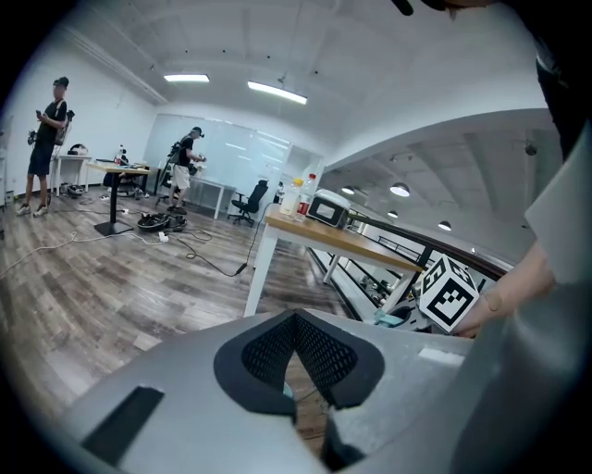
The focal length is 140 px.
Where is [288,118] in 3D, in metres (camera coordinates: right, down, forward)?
(-0.188, -3.288, 3.155)

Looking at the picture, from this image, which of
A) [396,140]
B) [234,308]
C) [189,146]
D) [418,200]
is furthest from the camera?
[418,200]

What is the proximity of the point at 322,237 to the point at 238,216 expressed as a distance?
125.65 inches

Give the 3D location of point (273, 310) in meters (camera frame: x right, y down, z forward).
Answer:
(-0.176, 0.587, 1.061)

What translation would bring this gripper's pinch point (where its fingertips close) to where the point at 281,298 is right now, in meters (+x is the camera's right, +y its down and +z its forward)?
(-0.132, 0.505, 1.132)

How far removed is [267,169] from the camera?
11.542 ft

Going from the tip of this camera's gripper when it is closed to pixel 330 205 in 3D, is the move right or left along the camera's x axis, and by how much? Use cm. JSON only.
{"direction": "right", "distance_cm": 25.6}

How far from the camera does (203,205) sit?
11.374 ft

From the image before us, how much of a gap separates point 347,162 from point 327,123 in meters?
1.622

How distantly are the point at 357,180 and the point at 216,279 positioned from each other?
22.439 ft

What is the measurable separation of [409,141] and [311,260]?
2339 mm

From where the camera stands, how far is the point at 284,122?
3180 millimetres

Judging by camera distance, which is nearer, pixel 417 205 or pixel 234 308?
pixel 234 308

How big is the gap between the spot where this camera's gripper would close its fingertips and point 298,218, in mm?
563

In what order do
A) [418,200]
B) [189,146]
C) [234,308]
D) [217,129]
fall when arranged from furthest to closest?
[418,200] → [217,129] → [189,146] → [234,308]

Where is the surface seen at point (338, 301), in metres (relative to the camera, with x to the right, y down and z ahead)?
(0.493, 0.719, 1.489)

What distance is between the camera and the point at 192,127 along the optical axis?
9.089ft

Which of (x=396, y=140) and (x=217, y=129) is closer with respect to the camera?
(x=396, y=140)

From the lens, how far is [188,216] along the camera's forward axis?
2.352 m

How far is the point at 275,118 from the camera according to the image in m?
3.109

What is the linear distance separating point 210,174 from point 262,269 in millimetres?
3866

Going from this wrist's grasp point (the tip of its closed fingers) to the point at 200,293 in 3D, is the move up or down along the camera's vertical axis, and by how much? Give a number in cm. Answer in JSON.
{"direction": "down", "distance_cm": 37.0}

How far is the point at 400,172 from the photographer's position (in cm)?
411.6

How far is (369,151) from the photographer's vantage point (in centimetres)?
201.3

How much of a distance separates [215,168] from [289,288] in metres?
3.615

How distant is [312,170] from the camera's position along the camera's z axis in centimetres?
424.6

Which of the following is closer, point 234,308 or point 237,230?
point 234,308
